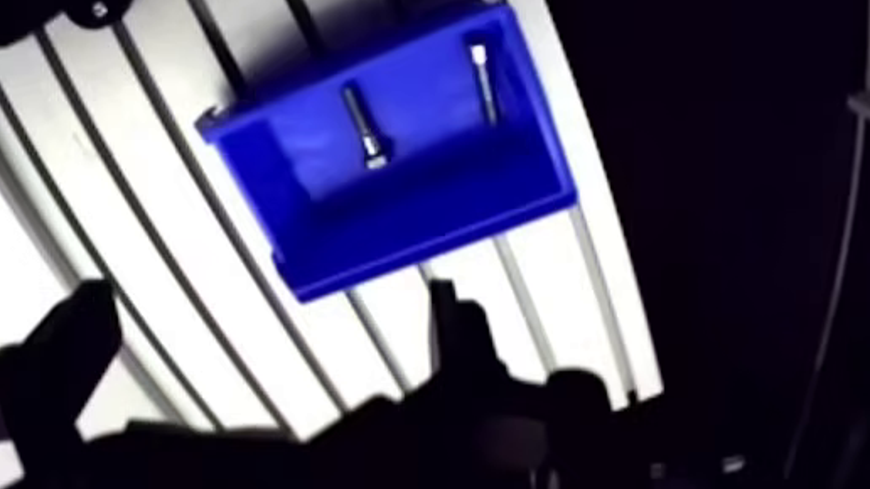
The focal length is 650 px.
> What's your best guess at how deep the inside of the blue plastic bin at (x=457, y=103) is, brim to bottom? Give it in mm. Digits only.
72
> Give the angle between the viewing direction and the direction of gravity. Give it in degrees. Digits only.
29
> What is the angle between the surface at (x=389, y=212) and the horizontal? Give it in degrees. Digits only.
85
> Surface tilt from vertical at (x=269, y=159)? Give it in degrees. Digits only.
28
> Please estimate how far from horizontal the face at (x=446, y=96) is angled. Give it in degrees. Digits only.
2
